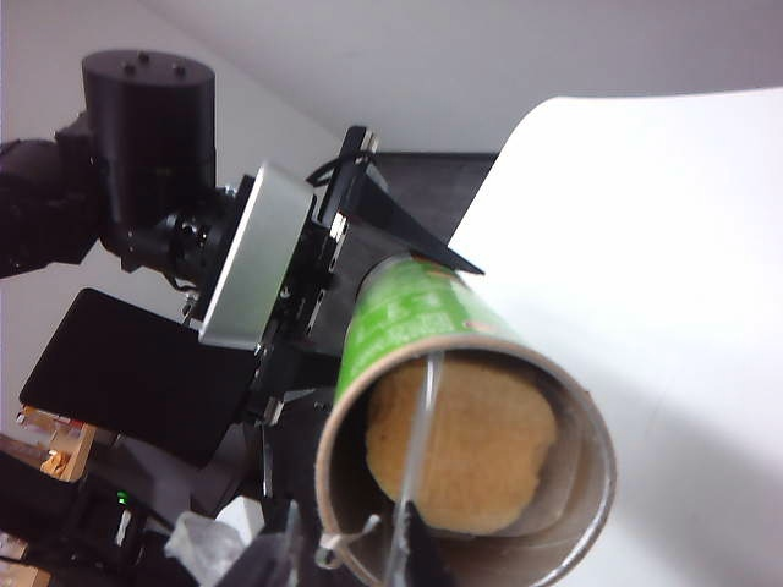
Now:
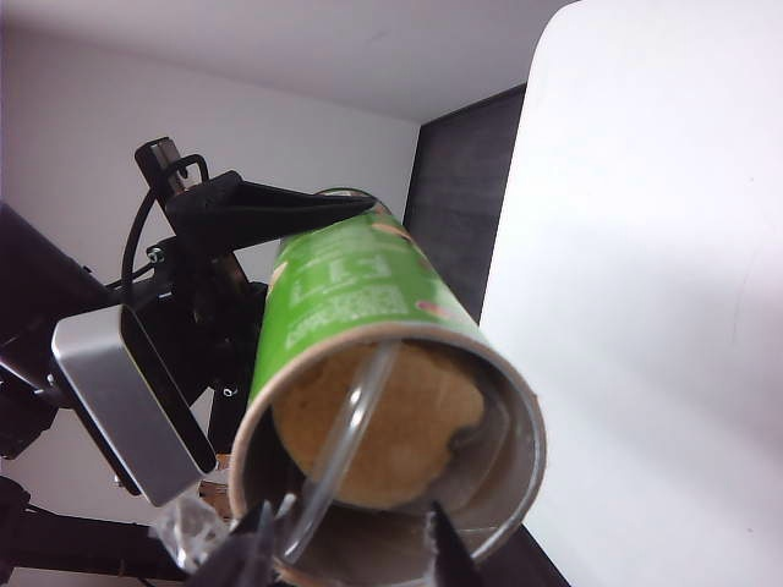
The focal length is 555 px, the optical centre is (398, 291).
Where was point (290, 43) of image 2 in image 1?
[267, 24]
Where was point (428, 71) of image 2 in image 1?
[389, 106]
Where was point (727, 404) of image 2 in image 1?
[621, 488]
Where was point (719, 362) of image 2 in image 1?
[624, 448]
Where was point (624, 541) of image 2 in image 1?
out of view
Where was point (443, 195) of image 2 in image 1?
hidden
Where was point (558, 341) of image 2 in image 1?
hidden
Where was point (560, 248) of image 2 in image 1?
[492, 306]
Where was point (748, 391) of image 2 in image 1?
[644, 481]
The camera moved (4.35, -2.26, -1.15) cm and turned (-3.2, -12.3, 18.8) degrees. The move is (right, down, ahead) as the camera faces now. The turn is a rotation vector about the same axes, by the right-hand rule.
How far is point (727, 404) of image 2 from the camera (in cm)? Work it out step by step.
In image 1: (621, 488)
Lens distortion: small
Corrected for the turn = (621, 488) rotated by (3.2, 12.3, -18.8) degrees = (824, 366)
Disparity in x = 824 − 727 = 97 px
Pixels from centre = 824 − 398 = 426 px
Depth = (focal length × move right − pixels from centre × move ahead) ÷ disparity = (555 × 4.35 − 426 × (-1.15)) ÷ 97 = (2414.25 − (-489.9)) ÷ 97 = 2904.15 ÷ 97 = 29.9 cm
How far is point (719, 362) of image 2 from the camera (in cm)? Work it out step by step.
In image 1: (624, 448)
Lens distortion: small
Corrected for the turn = (624, 448) rotated by (3.2, 12.3, -18.8) degrees = (814, 322)
Disparity in x = 814 − 719 = 95 px
Pixels from centre = 814 − 398 = 416 px
Depth = (focal length × move right − pixels from centre × move ahead) ÷ disparity = (555 × 4.35 − 416 × (-1.15)) ÷ 95 = (2414.25 − (-478.4)) ÷ 95 = 2892.65 ÷ 95 = 30.4 cm
